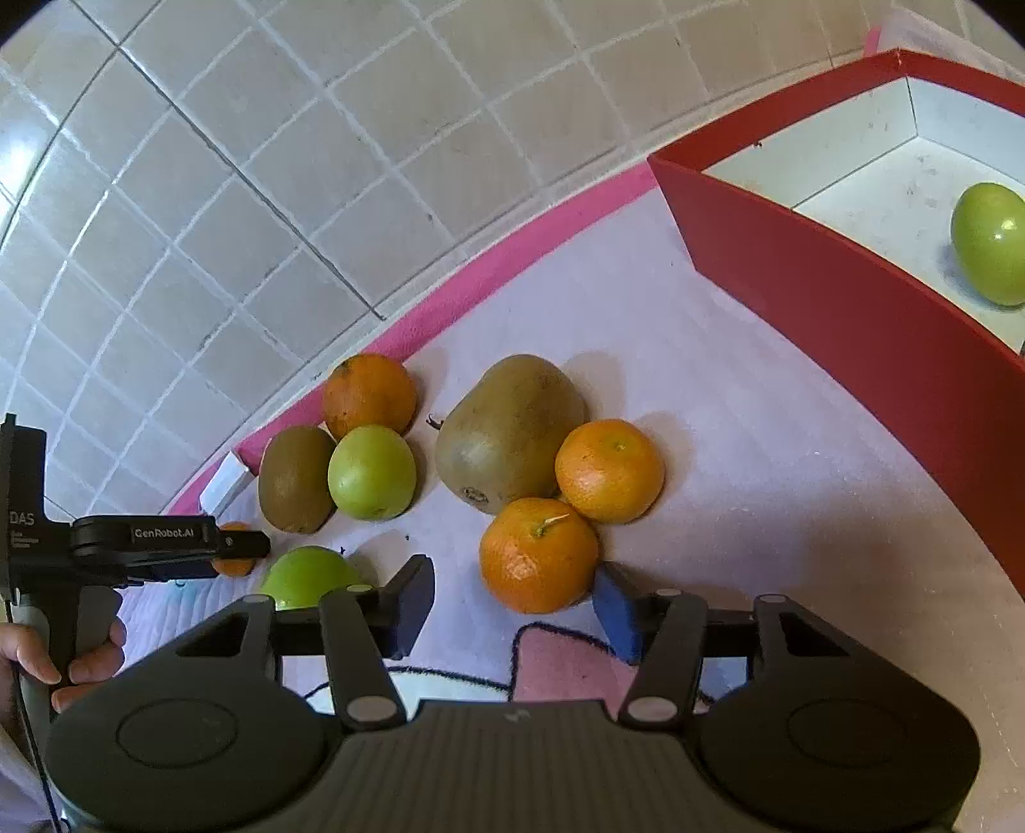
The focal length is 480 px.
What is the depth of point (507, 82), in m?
0.24
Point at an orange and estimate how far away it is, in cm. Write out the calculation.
Pixel: (539, 550)
Edges: (480, 555), (599, 555)
Size in the image = 599 - 480 = 119 px
Actual size ≈ 4.1 cm
Distance = focal length * actual size / size in the image = 480 * 4.1 / 119 = 16.5 cm
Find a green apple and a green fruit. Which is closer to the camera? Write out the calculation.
Green apple: at (371, 470), depth ≈ 22.4 cm
Green fruit: at (496, 446), depth ≈ 17.4 cm
Depths: 17.4 < 22.4
Closer to the camera: green fruit
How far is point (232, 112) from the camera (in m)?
0.21
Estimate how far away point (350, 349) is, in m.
0.35
